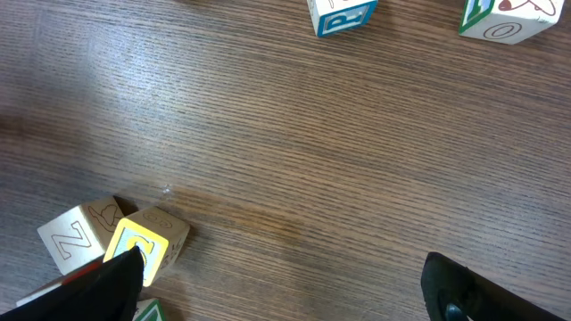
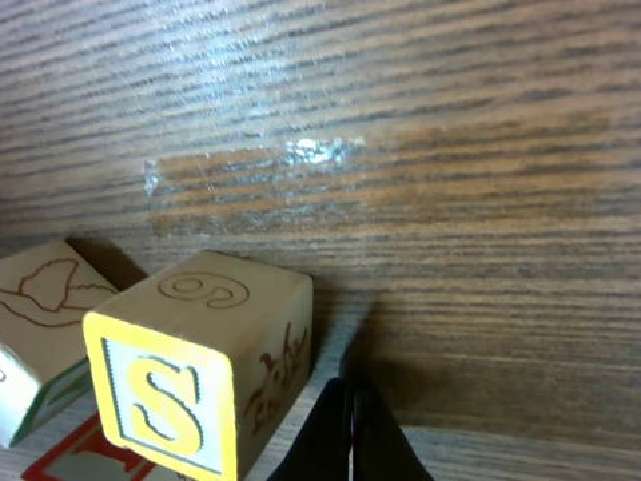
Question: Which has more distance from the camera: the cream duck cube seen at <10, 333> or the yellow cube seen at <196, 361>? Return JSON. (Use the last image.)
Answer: {"answer": "cream duck cube"}

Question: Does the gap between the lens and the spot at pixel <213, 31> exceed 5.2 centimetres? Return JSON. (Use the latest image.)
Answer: {"answer": true}

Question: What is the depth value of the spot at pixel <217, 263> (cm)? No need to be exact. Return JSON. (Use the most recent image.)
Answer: {"answer_cm": 9}

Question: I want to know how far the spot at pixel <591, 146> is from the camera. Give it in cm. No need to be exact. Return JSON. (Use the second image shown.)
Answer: {"answer_cm": 6}

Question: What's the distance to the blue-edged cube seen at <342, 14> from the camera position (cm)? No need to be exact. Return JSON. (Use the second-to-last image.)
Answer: {"answer_cm": 15}

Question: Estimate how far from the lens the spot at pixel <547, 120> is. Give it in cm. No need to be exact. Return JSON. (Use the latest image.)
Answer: {"answer_cm": 6}

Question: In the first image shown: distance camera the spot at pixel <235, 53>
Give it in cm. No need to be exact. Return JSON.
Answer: {"answer_cm": 17}

